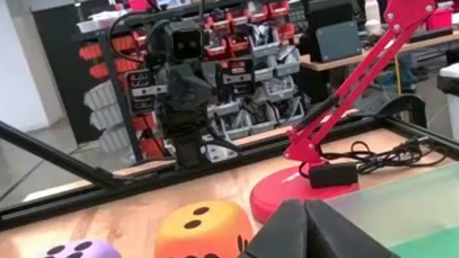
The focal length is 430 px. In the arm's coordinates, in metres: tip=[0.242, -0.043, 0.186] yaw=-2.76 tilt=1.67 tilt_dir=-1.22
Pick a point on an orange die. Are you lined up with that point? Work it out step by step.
Orange die: pixel (202, 239)
Spot straight below the gripper: below the image
Gap right in the image ~ -0.087 m
Gap up in the image ~ 0.239 m
Image right, in the arm's axes = (cos(yaw), sin(yaw)) = (cos(-2.76), sin(-2.76)) = (-0.928, -0.372)
Image up, in the arm's axes = (-sin(yaw), cos(yaw)) = (0.372, -0.928)
Move = gap right * image right + gap up * image up = -0.087 * (-0.928, -0.372) + 0.239 * (0.372, -0.928) = (0.170, -0.189) m
New position = tip + move = (0.242, -0.043) + (0.170, -0.189) = (0.412, -0.232) m
Distance to move = sqrt(0.170**2 + (-0.189)**2) = 0.254 m
Lined up (within 0.02 m)? 0.254 >= 0.02, so no
